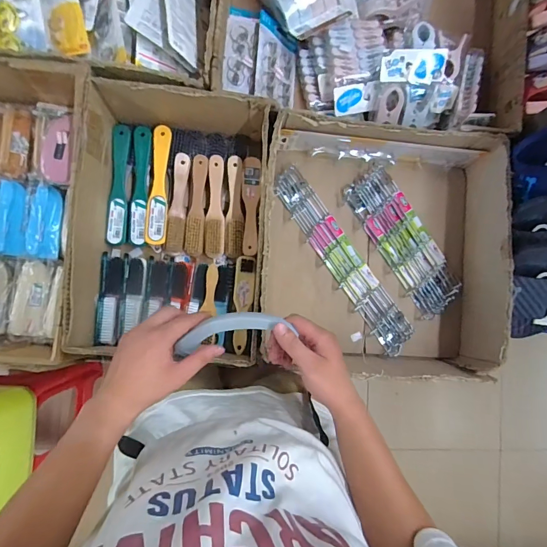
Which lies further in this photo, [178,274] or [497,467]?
[497,467]

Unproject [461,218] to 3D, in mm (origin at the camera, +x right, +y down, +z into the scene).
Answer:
(408, -117, 786)

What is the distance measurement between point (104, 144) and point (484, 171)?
732 mm

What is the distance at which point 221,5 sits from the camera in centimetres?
67.1

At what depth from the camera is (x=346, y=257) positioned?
739 millimetres

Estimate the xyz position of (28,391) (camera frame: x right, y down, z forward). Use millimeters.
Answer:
(-625, 304, 923)

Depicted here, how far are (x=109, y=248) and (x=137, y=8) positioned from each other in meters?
0.429

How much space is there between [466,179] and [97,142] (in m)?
0.732

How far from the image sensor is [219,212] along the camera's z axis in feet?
2.399

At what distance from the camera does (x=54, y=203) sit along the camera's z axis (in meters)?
0.692

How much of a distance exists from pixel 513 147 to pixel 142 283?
0.743m

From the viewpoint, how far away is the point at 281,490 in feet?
1.161

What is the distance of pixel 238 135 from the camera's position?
75.2 cm

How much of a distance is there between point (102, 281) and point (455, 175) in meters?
0.755

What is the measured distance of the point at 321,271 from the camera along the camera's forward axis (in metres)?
0.747

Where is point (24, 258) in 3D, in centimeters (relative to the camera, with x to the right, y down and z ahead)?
(-44.4, -2.5, 66.4)

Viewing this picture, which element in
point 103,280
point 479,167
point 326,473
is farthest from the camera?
point 479,167

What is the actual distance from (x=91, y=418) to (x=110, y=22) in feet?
2.331

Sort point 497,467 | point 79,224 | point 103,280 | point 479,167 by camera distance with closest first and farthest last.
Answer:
point 79,224, point 103,280, point 479,167, point 497,467

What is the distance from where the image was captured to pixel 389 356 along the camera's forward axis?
0.724m

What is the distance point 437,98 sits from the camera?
736 millimetres

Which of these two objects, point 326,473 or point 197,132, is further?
point 197,132
